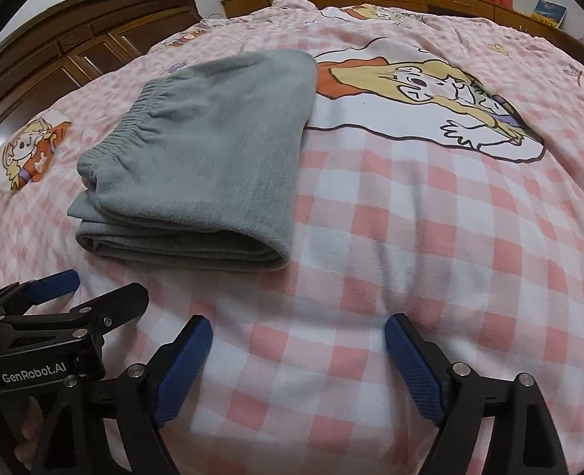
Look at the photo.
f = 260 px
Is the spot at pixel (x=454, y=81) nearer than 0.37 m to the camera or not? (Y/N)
Y
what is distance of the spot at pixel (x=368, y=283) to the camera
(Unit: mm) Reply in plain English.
From where the picture was taken, the spot at pixel (x=368, y=283) is about 100 mm away.
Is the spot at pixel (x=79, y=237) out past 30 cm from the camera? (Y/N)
N
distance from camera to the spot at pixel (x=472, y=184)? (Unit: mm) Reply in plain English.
From the viewpoint of this photo, the spot at pixel (x=472, y=184) is 108 mm away.
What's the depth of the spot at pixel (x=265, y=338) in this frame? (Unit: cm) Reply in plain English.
The z-distance from the camera to the spot at pixel (x=265, y=338) is 10.3 cm.
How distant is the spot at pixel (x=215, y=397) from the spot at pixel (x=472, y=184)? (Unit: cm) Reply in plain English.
distance from the spot at pixel (x=472, y=184) to the spot at pixel (x=215, y=397) is roughly 16.4 cm
